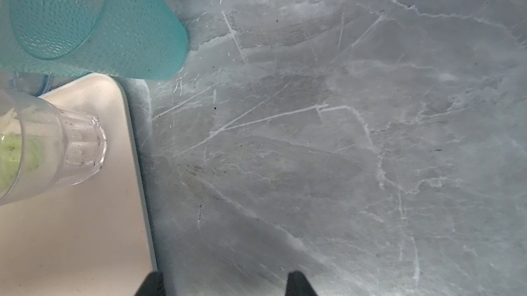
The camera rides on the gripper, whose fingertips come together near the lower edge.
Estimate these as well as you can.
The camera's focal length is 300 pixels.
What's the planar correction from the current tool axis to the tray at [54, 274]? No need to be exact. In gripper coordinates, pointing the fingers straight at the tray at [54, 274] calls for a shift of 17 cm left and 18 cm down.
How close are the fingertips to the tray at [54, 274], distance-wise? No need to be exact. The distance from the fingertips to the tray at [54, 274] is 29 cm.
